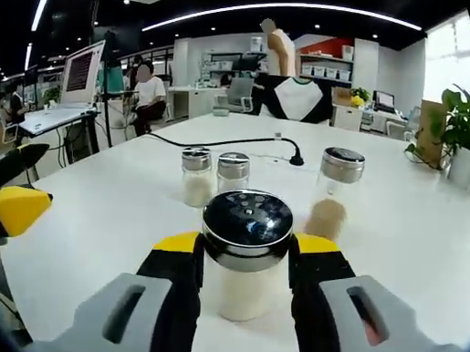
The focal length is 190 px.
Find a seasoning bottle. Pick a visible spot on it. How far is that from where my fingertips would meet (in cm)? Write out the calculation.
Where the fingertips would meet: at (262, 227), depth ≈ 12.8 cm
Seasoning bottle: at (196, 158), depth ≈ 26.6 cm
Forward = object depth − fingertip depth = 26.6 − 12.8 = 13.8 cm
Right of the fingertips ≈ -8.2 cm
Down from the fingertips ≈ -4.2 cm
Straight-line distance = √(forward² + right² + down²) = √(13.8² + (-8.2)² + (-4.2)²) = 16.6 cm
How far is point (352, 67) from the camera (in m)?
3.87
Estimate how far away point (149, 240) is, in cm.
20.7
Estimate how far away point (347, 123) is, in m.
2.37
